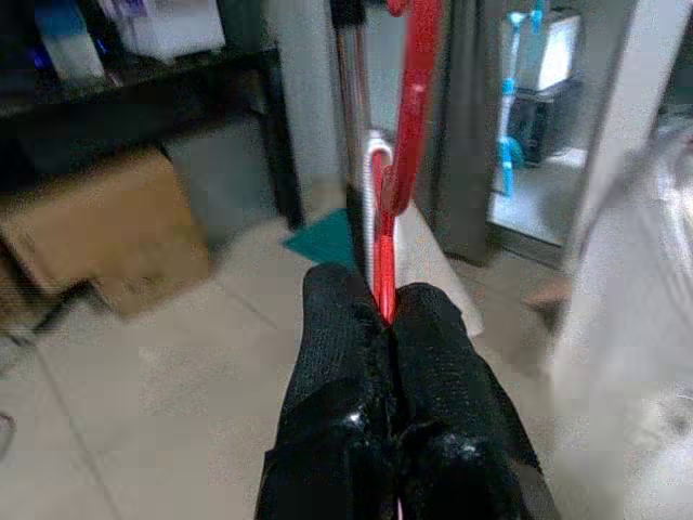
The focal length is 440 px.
- Is pixel x=62, y=59 less than 70 cm from the camera?
- No
- Is pixel x=53, y=72 less than 70 cm from the camera?
- No
- Is pixel x=642, y=332 less than 15 cm from the camera?
- No
- Is pixel x=685, y=355 less than 10 cm from the camera?
- No
- Is pixel x=671, y=323 less than 20 cm from the camera?
- No
- Is pixel x=606, y=405 less than 72 cm from the camera?
- Yes
- Estimate the camera's range to pixel x=597, y=386.
- It's about 35.7 cm away.
